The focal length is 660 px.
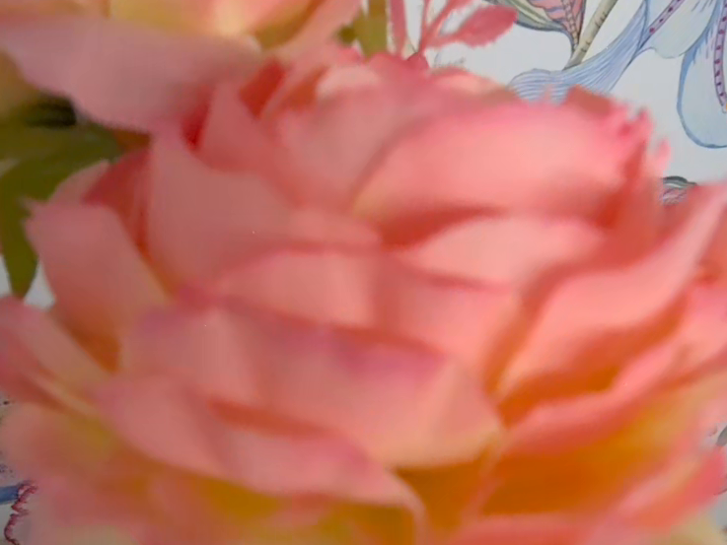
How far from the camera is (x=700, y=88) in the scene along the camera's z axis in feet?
1.29

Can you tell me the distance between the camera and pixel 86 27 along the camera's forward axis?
0.226 feet

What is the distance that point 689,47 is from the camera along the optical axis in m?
0.38

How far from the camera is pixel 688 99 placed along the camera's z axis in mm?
395

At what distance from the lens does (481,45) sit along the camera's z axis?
0.33 meters
